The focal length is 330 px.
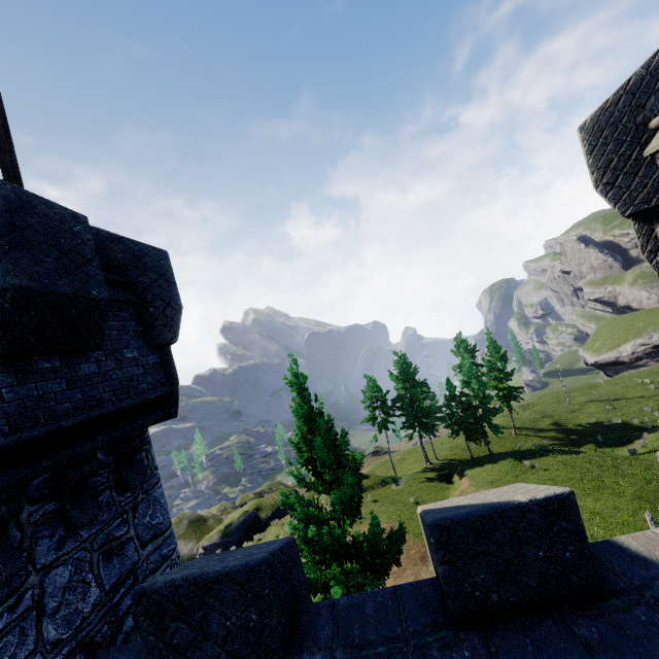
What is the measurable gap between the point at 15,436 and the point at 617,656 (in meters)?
5.55

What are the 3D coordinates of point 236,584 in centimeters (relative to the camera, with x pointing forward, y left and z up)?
(317, 90, -245)

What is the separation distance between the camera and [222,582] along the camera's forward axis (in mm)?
3182

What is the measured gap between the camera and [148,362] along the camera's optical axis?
576 centimetres

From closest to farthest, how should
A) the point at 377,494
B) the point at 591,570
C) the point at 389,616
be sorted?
1. the point at 591,570
2. the point at 389,616
3. the point at 377,494

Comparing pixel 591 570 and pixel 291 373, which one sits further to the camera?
pixel 291 373

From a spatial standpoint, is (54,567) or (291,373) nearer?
(54,567)

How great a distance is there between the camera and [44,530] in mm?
3840

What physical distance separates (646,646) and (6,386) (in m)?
6.06

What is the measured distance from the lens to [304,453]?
9.59 m

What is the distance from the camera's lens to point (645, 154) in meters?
5.31

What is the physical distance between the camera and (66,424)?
3.86m

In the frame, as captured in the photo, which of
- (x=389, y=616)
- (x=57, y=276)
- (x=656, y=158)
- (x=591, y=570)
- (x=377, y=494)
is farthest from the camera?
(x=377, y=494)

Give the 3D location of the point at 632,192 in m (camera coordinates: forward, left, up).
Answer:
(5.50, -5.07, 2.30)

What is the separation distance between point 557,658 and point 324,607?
2.20 metres

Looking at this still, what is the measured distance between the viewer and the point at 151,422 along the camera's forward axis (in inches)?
218

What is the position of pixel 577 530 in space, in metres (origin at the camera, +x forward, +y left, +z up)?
(2.96, -2.22, -1.81)

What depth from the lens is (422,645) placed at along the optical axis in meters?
2.96

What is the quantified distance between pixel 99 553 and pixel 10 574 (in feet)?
4.37

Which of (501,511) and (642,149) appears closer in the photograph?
(501,511)

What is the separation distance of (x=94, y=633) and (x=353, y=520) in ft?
23.9

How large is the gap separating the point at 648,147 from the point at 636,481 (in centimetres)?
2675

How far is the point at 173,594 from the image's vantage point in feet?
10.5
